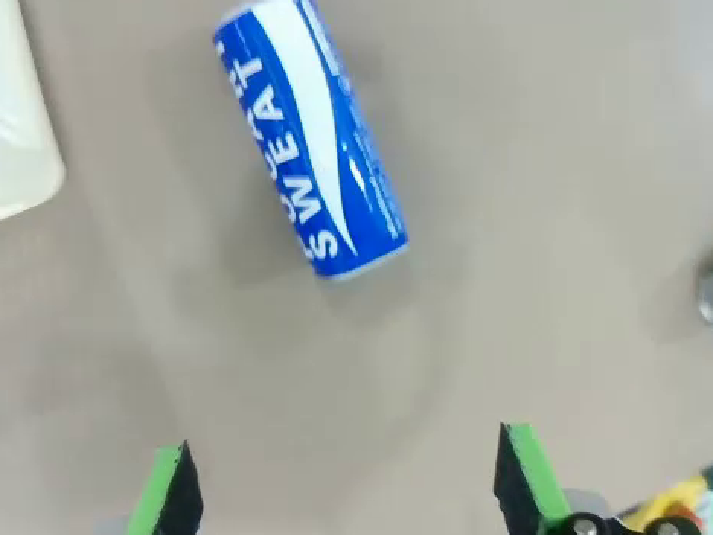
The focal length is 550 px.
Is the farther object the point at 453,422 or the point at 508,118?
the point at 453,422

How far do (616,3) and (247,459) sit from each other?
1.198 feet

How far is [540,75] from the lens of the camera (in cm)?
29.5

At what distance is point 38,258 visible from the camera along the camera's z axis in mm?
278

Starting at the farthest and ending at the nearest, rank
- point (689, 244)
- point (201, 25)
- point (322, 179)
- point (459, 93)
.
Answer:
point (689, 244)
point (459, 93)
point (201, 25)
point (322, 179)

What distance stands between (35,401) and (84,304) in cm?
7.7

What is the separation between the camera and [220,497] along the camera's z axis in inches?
12.79

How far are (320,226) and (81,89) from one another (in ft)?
0.502

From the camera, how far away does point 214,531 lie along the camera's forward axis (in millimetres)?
330

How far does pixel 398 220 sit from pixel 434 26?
0.114 metres

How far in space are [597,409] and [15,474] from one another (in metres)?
0.401

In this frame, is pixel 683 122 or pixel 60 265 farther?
pixel 683 122

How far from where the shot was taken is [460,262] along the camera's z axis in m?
0.312

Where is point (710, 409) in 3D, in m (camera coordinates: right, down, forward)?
(0.283, 0.106, 0.366)

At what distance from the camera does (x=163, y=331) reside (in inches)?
11.71

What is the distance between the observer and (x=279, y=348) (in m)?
0.308

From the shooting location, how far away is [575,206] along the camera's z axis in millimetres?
314

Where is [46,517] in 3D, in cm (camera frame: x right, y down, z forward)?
(-21.4, 17.2, 31.3)

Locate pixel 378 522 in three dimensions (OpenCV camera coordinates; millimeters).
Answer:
(17, 170, 344)

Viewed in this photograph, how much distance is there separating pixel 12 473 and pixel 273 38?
1.041ft

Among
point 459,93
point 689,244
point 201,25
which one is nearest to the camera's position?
point 201,25

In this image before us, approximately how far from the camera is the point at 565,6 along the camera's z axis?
0.288 metres

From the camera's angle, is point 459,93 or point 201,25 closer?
point 201,25
